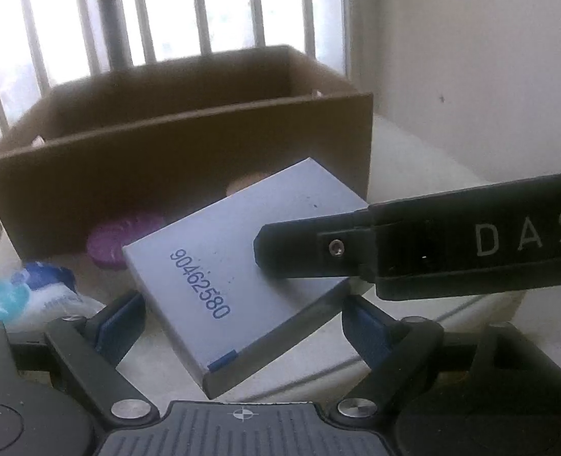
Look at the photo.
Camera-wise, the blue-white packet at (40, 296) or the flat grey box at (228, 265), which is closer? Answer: flat grey box
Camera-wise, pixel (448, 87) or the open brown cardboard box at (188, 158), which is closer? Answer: open brown cardboard box at (188, 158)
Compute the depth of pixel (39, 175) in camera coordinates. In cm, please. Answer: 25.5
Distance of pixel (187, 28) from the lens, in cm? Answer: 68.9
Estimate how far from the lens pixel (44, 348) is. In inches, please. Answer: 3.2
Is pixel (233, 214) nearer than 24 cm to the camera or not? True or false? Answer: true
